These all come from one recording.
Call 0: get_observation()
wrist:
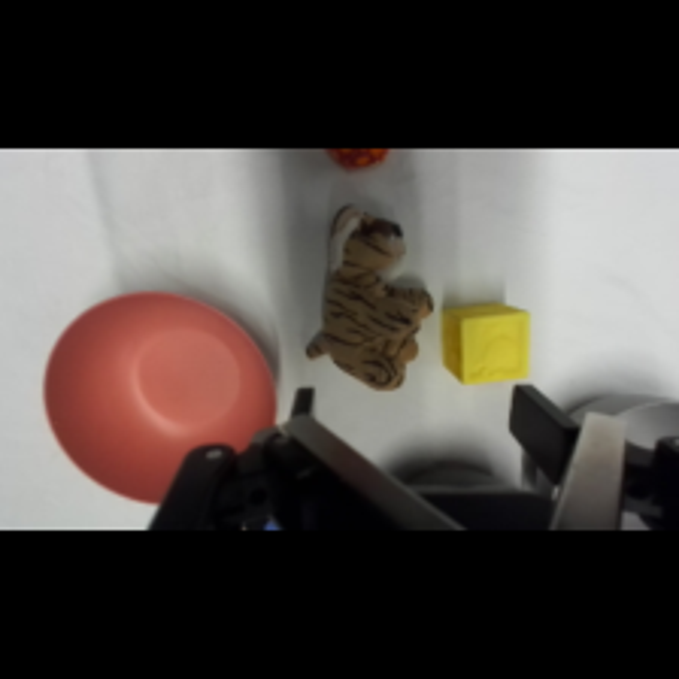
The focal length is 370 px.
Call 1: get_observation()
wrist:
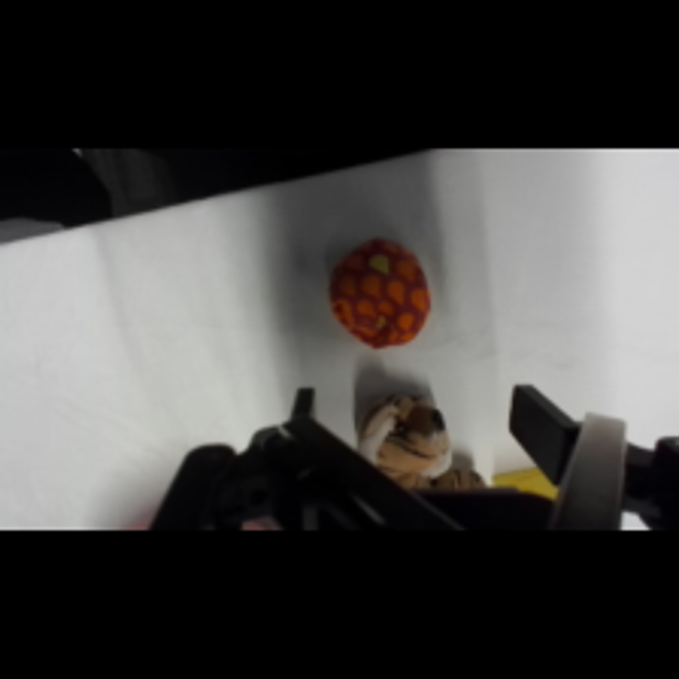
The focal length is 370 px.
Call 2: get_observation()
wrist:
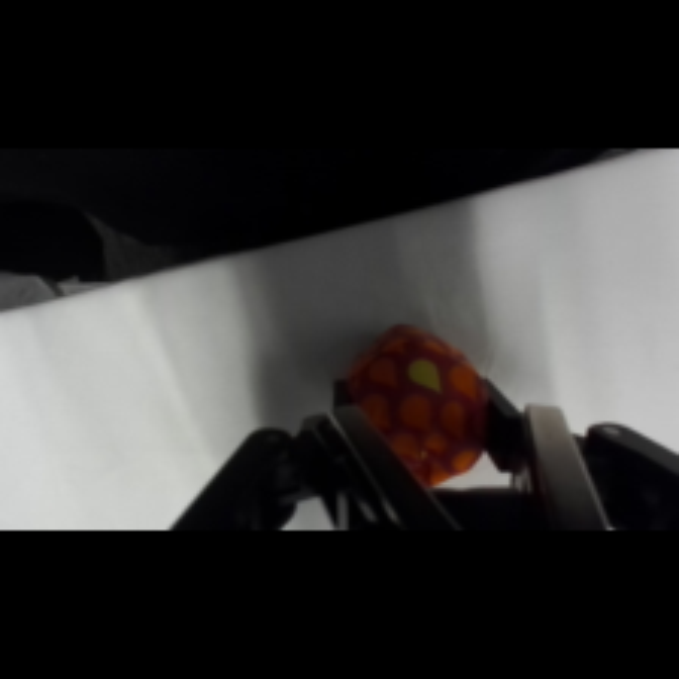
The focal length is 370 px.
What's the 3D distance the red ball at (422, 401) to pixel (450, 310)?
The distance from the red ball at (422, 401) to pixel (450, 310) is 6.2 centimeters.
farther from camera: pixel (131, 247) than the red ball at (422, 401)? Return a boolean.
true
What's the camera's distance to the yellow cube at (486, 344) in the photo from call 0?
The camera sees the yellow cube at (486, 344) in the photo from call 0 at a depth of 29.8 centimeters.
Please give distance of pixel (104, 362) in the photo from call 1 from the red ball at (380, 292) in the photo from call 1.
Between pixel (104, 362) in the photo from call 1 and the red ball at (380, 292) in the photo from call 1, the distance is 20.2 centimeters.
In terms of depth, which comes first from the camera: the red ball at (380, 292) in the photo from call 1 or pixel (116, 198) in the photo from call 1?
For the red ball at (380, 292) in the photo from call 1 versus pixel (116, 198) in the photo from call 1, closer to the camera is the red ball at (380, 292) in the photo from call 1.
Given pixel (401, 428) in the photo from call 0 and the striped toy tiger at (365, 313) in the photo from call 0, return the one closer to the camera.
Of pixel (401, 428) in the photo from call 0 and the striped toy tiger at (365, 313) in the photo from call 0, the one in front from the camera's view is the striped toy tiger at (365, 313) in the photo from call 0.
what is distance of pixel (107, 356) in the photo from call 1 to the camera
The range from the camera to pixel (107, 356) in the photo from call 1 is 26.1 centimeters.
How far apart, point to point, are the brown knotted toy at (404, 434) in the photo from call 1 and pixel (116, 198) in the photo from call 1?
The actual distance between the brown knotted toy at (404, 434) in the photo from call 1 and pixel (116, 198) in the photo from call 1 is close to 119.4 centimeters.
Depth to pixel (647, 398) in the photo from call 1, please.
Pixel (647, 398) in the photo from call 1 appears at a camera distance of 27.8 centimeters.
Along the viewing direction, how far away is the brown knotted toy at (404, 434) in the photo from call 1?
From where the picture was taken, the brown knotted toy at (404, 434) in the photo from call 1 is about 23.0 centimeters away.
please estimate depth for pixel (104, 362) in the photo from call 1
The distance between the lens and pixel (104, 362) in the photo from call 1 is 26.2 centimeters.
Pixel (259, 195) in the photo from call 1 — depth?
Pixel (259, 195) in the photo from call 1 sits 24.4 centimeters from the camera.
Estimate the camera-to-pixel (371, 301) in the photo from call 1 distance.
The camera sees pixel (371, 301) in the photo from call 1 at a depth of 21.9 centimeters.
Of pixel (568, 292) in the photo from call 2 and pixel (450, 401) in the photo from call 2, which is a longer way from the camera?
Between pixel (568, 292) in the photo from call 2 and pixel (450, 401) in the photo from call 2, the one lying at greater depth is pixel (568, 292) in the photo from call 2.
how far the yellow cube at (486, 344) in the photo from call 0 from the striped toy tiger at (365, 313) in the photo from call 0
The yellow cube at (486, 344) in the photo from call 0 and the striped toy tiger at (365, 313) in the photo from call 0 are 10.6 centimeters apart.
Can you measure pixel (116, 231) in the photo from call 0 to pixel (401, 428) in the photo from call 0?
The distance of pixel (116, 231) in the photo from call 0 from pixel (401, 428) in the photo from call 0 is about 31.1 centimeters.
